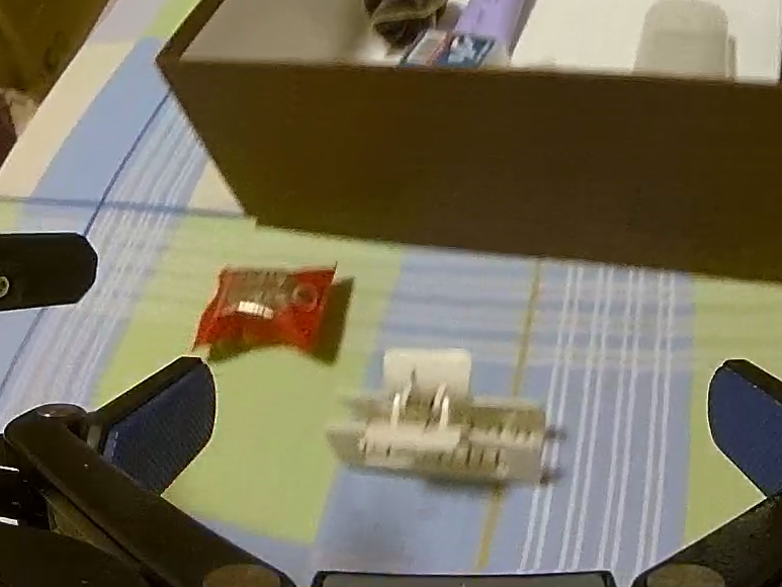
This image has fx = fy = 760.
**Question:** For a robot that picked up the box at 566,172, which way would it carry it to reach the red packet at 267,306, left or right in the frame?
**Answer:** left

**Question:** Hey, can you tell me if the red packet at 267,306 is wider than 2 centimeters?
**Answer:** yes

**Question:** In the image, to move the box at 566,172 to the red packet at 267,306, is the direction down or up?
**Answer:** down

